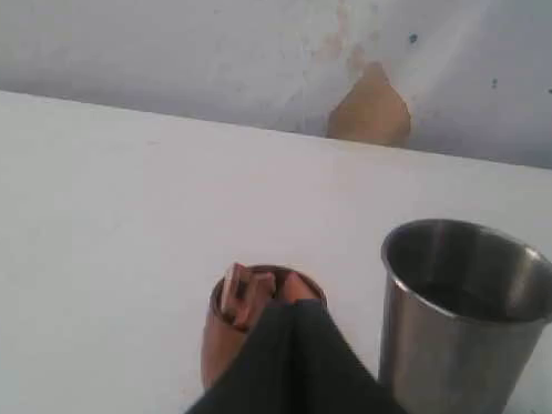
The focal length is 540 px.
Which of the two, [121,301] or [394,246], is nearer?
[394,246]

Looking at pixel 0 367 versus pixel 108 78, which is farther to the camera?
pixel 108 78

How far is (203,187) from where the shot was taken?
565 mm

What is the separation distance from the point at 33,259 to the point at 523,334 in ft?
1.177

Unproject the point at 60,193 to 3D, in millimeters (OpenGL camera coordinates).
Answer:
(-207, 13, -529)

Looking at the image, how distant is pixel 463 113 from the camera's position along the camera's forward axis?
2.381ft

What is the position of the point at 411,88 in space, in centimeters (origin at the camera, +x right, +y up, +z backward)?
(18.0, 15.8, -71.7)

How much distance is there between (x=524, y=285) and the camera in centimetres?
29.1

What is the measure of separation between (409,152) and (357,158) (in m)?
0.075

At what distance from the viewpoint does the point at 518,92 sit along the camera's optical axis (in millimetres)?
702

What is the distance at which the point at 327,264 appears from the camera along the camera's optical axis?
1.527 feet

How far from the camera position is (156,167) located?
0.594 m

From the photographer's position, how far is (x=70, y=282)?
1.376 ft

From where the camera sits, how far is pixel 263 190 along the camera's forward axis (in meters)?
0.569

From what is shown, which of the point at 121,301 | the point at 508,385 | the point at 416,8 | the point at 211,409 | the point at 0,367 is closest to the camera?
the point at 211,409

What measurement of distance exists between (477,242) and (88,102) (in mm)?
634

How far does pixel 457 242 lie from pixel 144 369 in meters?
0.208

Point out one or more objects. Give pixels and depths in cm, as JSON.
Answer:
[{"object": "brown cup", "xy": [220, 342], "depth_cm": 29.4}]
